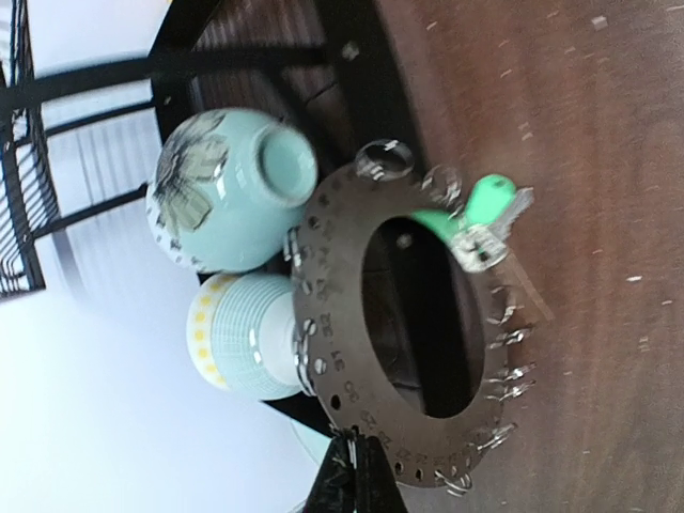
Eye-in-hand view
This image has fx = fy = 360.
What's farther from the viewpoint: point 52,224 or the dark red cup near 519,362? Not visible.
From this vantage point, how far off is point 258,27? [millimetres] 264 mm.
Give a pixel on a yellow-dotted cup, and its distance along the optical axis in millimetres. 244,333, 251 mm
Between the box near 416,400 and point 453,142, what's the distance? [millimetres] Not in frame.
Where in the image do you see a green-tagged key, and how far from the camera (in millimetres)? 470,207, 189 mm
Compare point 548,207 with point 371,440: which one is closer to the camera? Point 371,440.
